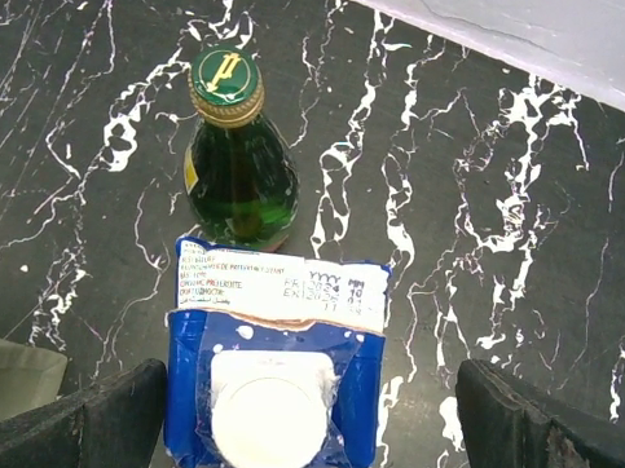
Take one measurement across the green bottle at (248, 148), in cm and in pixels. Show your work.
Real span ≈ 4.9 cm
Edges: (186, 148), (287, 148)
Apparent span = 287 - 186 = 101 px
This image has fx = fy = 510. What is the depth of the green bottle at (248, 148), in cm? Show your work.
Depth = focal length * real span / apparent span = 510 * 4.9 / 101 = 24.7 cm
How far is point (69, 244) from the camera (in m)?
0.354
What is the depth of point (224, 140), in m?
0.218
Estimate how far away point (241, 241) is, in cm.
30.7
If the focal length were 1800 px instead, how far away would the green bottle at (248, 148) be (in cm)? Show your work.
Depth = focal length * real span / apparent span = 1800 * 4.9 / 101 = 87.3 cm
